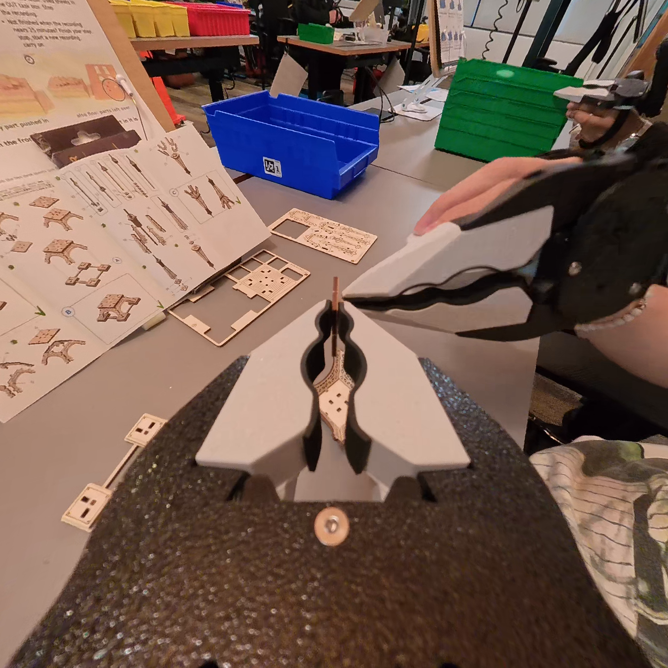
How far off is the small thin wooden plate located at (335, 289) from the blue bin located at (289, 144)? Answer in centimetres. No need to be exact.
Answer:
47cm
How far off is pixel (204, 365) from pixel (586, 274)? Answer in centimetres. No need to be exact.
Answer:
31cm
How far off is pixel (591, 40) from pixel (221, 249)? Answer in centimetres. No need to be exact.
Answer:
368cm
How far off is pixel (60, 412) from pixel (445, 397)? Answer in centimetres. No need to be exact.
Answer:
33cm
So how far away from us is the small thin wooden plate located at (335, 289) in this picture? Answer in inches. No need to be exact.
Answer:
6in
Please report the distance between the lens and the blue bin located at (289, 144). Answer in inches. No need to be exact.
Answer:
20in
